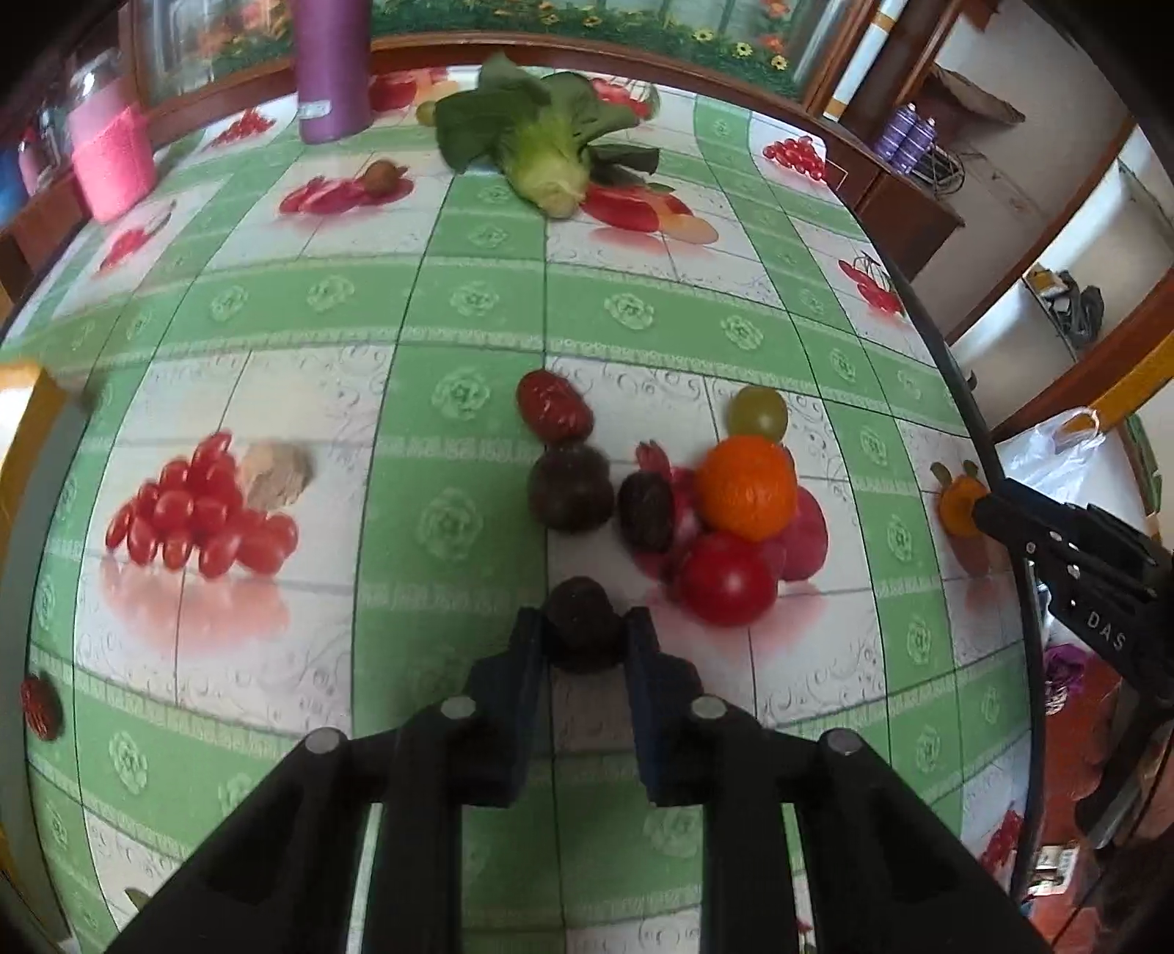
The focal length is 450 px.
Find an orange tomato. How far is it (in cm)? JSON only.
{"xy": [743, 485], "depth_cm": 13.0}
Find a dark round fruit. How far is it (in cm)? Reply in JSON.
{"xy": [646, 494], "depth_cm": 13.4}
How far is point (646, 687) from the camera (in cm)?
8.6
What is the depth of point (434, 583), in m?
0.126
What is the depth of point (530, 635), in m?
0.103
